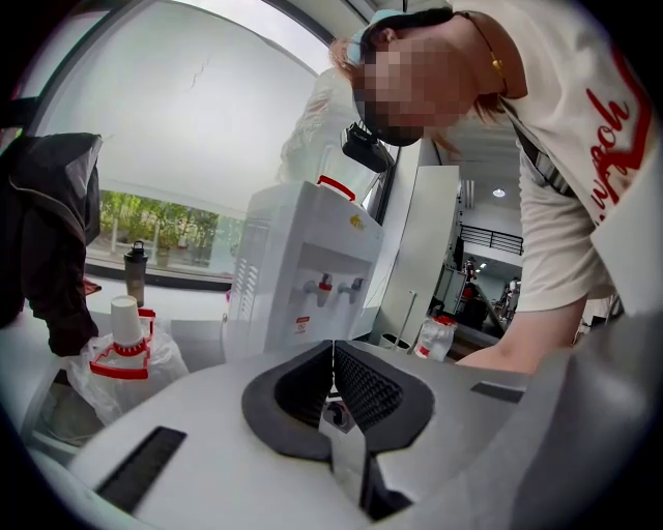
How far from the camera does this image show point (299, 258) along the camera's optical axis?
254mm

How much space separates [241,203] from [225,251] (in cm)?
28.5

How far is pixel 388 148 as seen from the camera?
1.534 m

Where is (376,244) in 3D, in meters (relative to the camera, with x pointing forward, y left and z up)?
(0.410, -0.121, 0.055)

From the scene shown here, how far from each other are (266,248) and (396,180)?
1.722 meters

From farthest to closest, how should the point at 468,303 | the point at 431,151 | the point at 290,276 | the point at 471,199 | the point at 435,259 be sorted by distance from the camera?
the point at 471,199, the point at 468,303, the point at 431,151, the point at 435,259, the point at 290,276

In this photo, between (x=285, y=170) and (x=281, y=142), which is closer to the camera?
(x=285, y=170)

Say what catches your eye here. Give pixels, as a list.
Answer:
- window (177, 124)

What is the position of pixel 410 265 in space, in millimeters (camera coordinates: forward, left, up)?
(1329, -718, -3)

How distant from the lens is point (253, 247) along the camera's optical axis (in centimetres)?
31.7

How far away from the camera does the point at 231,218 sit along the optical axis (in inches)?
29.85

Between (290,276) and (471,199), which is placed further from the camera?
(471,199)

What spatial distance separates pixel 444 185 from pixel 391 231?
0.685 metres

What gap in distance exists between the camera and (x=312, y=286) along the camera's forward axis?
0.972 ft

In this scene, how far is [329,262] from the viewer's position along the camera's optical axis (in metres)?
0.306

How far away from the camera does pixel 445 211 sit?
1157mm

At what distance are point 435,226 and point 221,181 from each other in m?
1.600

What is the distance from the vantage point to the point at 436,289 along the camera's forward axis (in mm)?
1340
